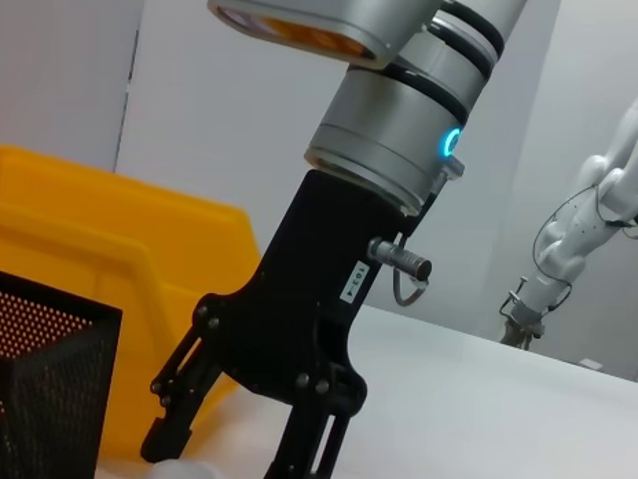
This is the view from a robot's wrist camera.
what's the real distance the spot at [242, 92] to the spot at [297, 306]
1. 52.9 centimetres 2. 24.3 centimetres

1. 52.9 centimetres

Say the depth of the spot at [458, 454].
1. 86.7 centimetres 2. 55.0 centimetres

2. 55.0 centimetres

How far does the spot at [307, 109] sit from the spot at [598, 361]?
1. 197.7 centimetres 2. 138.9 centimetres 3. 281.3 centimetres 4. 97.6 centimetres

1. 197.7 centimetres

